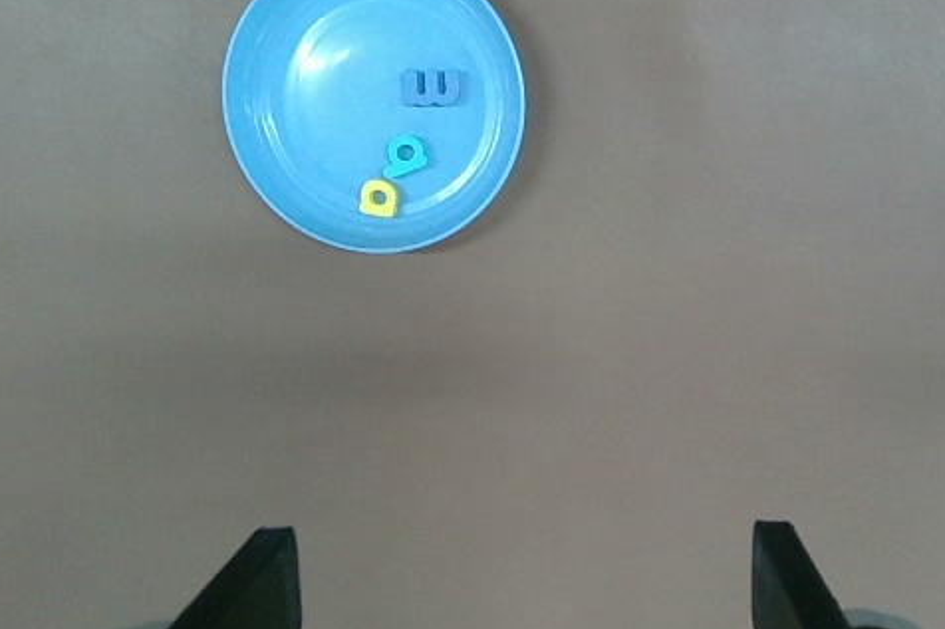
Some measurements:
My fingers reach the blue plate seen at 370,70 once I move 129 mm left, 150 mm up and 364 mm forward.
